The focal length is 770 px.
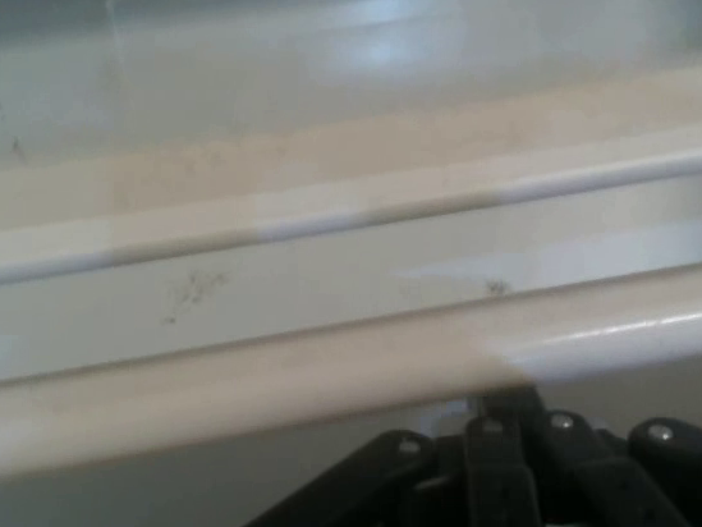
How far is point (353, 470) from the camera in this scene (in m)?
0.126

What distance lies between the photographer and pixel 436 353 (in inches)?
6.48

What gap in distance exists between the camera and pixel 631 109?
0.150 meters

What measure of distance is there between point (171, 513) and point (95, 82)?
0.178 meters

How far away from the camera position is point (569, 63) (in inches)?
12.93

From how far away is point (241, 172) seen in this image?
0.482ft

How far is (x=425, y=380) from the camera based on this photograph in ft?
0.537

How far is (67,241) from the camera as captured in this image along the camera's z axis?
0.137 metres

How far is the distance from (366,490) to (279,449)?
15.6cm

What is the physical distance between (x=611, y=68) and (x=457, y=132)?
8.15 inches

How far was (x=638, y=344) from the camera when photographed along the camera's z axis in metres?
0.168

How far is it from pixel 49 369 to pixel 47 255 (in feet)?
0.531

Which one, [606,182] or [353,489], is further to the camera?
[606,182]

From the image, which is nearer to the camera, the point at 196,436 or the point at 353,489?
the point at 353,489

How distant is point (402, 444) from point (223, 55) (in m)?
0.240

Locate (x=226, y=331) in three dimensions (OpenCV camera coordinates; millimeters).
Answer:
(-46, 25, 287)

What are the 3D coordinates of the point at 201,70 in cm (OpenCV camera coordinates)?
(-6.3, -8.1, 33.0)

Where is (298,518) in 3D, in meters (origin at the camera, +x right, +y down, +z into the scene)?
(-0.008, 0.037, 0.113)

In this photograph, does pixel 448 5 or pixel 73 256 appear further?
pixel 448 5

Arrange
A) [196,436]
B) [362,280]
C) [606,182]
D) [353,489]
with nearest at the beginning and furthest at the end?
[353,489] → [606,182] → [196,436] → [362,280]

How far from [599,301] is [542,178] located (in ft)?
0.149

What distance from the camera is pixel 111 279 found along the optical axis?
29.4 centimetres

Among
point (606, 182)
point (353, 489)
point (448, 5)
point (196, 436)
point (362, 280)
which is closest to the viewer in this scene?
point (353, 489)
